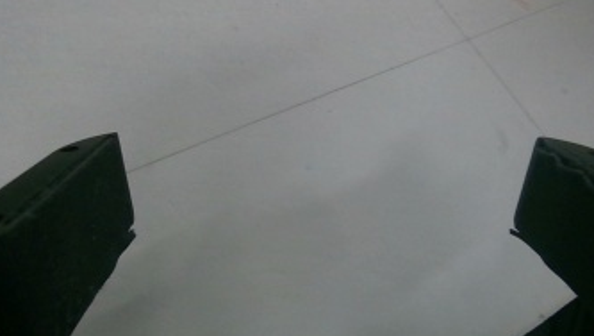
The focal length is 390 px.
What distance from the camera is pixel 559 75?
17.4 centimetres

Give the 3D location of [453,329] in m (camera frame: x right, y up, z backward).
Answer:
(0.052, -0.054, -0.126)

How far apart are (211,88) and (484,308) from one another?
0.414 feet

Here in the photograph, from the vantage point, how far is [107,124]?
140 millimetres

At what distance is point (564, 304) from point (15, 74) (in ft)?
0.700

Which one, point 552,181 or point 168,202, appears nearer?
point 552,181

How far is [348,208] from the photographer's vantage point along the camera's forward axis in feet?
0.453

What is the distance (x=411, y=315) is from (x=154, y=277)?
0.277 ft

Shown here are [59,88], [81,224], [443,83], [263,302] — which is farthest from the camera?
[443,83]

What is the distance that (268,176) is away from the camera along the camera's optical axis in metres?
0.139

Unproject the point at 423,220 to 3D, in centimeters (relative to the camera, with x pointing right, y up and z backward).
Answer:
(4.6, -1.9, -13.9)

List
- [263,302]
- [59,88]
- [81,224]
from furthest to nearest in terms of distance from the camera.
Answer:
[59,88] > [263,302] > [81,224]

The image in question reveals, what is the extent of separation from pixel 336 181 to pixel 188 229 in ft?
0.178

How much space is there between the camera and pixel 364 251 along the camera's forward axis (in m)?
0.133

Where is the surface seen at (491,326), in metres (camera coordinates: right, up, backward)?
(0.066, -0.053, -0.128)

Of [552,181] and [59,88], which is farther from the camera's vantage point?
[59,88]

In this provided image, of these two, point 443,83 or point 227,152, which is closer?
point 227,152

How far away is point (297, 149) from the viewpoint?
0.472ft

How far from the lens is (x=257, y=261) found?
0.127 m

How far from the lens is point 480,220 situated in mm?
142

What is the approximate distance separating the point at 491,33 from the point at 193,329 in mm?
176

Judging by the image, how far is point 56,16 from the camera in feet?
0.499
